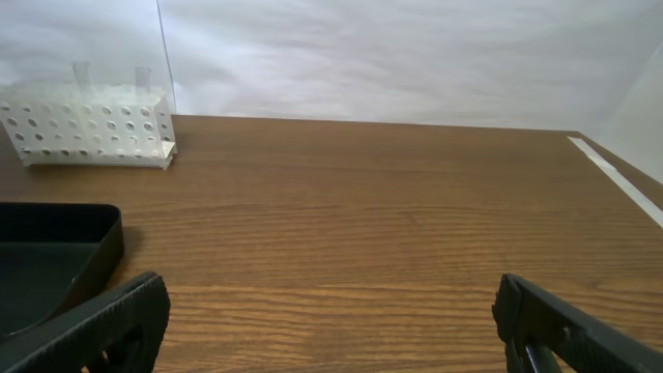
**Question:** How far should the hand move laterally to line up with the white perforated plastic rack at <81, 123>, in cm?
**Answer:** I'd say 32.1 centimeters to the left.

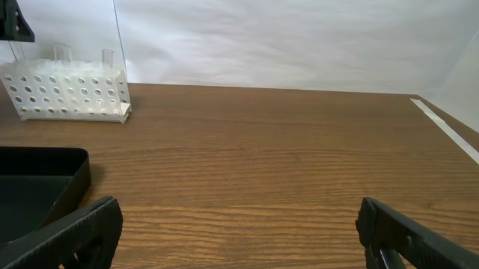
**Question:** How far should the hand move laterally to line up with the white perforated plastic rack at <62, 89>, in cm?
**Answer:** I'd say 31.6 centimeters to the left.

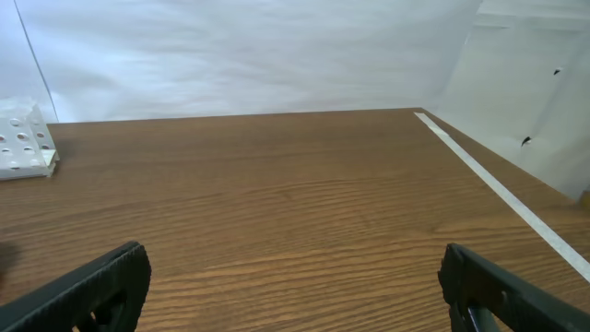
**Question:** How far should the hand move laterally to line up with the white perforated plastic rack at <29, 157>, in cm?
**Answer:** I'd say 35.4 centimeters to the left.

